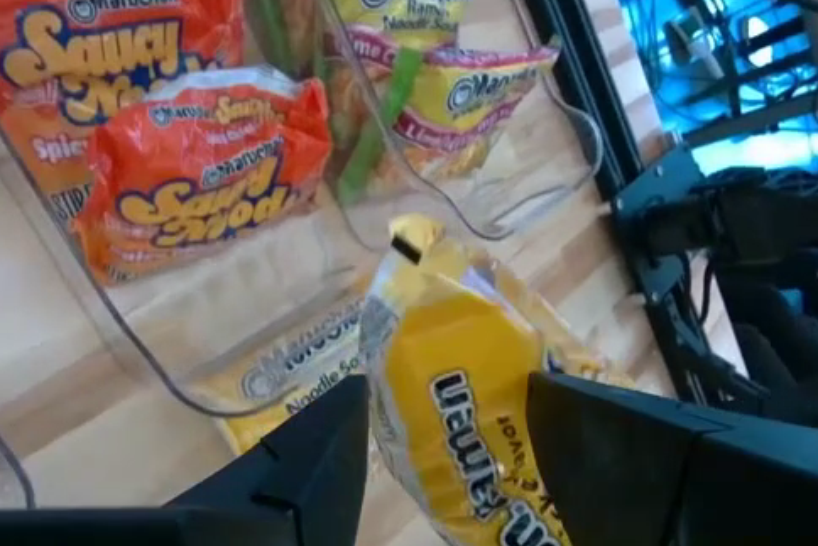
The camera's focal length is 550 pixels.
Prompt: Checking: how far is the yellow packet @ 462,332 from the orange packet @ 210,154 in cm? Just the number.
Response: 15.6

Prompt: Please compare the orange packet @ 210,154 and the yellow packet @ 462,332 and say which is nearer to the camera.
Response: yellow packet

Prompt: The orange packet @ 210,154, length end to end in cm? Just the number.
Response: 12.4

